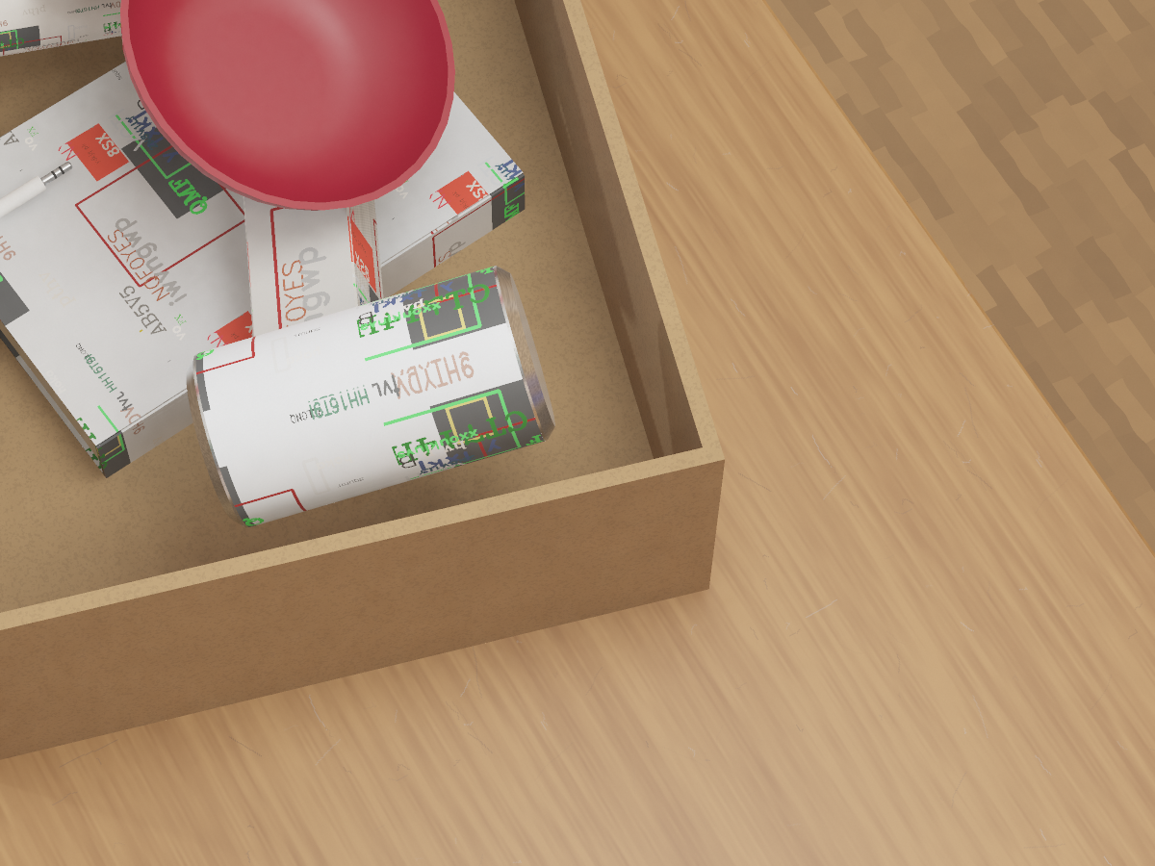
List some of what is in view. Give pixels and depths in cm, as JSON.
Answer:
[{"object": "plug", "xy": [30, 190], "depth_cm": 127.6}, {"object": "bowl", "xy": [295, 91], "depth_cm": 123.6}]

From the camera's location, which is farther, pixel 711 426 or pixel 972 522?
pixel 972 522

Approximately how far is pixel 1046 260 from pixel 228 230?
906 millimetres

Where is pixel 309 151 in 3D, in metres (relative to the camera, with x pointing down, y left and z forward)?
(-0.110, 0.105, 1.230)

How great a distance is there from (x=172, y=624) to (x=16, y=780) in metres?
0.115

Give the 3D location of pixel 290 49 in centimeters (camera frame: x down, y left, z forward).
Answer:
(-15.1, 11.3, 124.1)

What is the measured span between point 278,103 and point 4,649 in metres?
0.249

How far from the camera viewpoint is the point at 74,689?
1.169m

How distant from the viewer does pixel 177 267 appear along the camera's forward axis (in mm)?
1270

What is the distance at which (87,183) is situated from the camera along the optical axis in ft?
4.220

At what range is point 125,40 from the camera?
1169 millimetres

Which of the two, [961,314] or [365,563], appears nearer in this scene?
[365,563]

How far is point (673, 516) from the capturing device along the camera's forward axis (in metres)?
1.171

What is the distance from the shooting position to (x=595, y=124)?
121.5 centimetres

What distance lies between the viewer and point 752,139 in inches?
52.59

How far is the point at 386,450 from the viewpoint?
1.119 meters

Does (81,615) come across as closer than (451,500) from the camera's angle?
Yes

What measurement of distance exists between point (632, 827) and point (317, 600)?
0.505 feet
